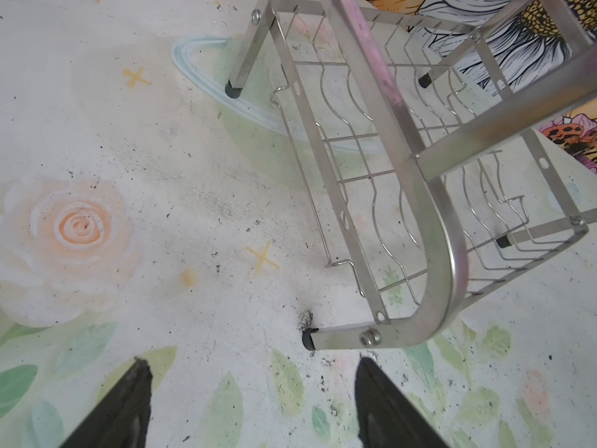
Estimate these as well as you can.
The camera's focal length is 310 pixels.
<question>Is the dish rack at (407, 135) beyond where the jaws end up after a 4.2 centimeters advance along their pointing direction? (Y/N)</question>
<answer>Y</answer>
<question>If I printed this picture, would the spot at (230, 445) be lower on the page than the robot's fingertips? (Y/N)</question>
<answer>Y</answer>
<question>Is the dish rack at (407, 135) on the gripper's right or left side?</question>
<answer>right</answer>
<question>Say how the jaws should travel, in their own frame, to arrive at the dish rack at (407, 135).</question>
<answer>right by 6.6 centimeters, then up by 5.3 centimeters, then forward by 7.0 centimeters</answer>
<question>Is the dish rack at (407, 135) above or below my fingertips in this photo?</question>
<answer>above</answer>
